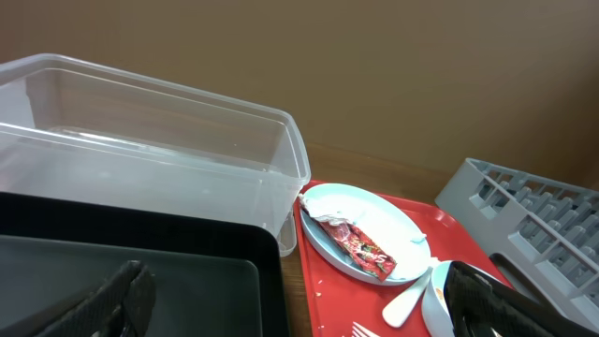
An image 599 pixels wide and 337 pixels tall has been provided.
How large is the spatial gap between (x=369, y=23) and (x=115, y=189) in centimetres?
49.5

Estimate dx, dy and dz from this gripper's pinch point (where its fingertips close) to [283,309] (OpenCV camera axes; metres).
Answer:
(-0.013, 0.085, 0.161)

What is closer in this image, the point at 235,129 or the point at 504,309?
the point at 504,309

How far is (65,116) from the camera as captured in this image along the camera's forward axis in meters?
0.395

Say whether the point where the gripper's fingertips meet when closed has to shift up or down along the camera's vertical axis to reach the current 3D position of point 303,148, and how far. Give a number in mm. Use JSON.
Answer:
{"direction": "up", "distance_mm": 59}

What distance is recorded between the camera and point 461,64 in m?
0.618

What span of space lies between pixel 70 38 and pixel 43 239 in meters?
0.389

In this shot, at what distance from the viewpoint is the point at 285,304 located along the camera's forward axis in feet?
0.836

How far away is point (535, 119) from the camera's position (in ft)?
2.353

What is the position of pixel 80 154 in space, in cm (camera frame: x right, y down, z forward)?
(-17.8, -1.2, 24.4)

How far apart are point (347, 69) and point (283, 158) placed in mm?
271

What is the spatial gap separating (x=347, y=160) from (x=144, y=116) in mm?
386

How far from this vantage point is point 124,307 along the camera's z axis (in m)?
0.080

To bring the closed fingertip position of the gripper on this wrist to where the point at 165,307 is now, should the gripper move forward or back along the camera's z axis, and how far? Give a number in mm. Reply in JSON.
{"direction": "forward", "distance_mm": 154}

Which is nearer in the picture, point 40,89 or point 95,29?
point 40,89

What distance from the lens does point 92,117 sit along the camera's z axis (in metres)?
0.401

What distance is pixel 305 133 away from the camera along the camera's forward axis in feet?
2.117

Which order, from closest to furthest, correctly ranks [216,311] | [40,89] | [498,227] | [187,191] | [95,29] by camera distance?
[216,311], [187,191], [40,89], [498,227], [95,29]

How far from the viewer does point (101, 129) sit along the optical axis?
0.411 metres

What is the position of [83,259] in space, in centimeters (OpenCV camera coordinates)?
(-18.9, 7.9, 26.2)

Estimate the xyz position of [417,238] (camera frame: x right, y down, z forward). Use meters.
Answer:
(0.164, 0.096, 0.422)

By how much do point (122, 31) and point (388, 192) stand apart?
54.1cm

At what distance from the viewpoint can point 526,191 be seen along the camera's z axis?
607mm

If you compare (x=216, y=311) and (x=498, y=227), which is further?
(x=498, y=227)

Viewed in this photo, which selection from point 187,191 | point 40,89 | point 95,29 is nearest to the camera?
point 187,191

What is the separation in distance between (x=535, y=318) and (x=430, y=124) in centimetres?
68.1

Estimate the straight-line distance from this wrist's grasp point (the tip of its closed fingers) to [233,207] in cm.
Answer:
21.9
